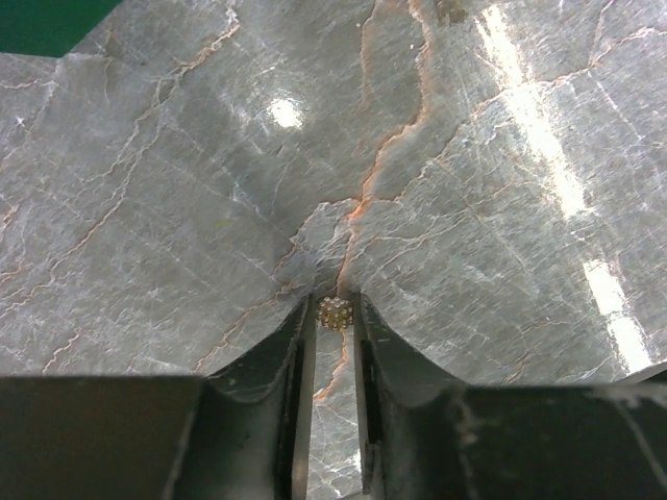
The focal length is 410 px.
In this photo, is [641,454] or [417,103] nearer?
[641,454]

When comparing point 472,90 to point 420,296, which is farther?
point 420,296

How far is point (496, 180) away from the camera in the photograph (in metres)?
0.134

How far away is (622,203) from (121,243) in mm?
173

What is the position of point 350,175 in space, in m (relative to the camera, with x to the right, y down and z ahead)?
(0.004, -0.025, 0.133)

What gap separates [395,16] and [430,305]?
96mm

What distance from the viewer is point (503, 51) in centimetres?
11.9

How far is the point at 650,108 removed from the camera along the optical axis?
4.95 inches

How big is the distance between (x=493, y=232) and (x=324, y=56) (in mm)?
80

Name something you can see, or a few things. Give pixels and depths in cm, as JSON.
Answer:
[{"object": "tiny gold beaded stud", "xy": [335, 311], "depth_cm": 14.8}, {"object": "tabletop", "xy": [188, 188], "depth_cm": 13.4}, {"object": "grey marble table", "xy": [156, 208], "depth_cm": 13.7}]

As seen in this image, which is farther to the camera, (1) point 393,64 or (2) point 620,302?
(2) point 620,302

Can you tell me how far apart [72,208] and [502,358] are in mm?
168

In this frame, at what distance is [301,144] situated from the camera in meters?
0.129

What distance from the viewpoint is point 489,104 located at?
0.125m

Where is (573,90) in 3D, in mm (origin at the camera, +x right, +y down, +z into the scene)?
(71, -49, 123)

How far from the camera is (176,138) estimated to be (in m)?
0.128

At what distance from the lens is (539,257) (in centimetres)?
14.5

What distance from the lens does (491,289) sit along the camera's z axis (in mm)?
150
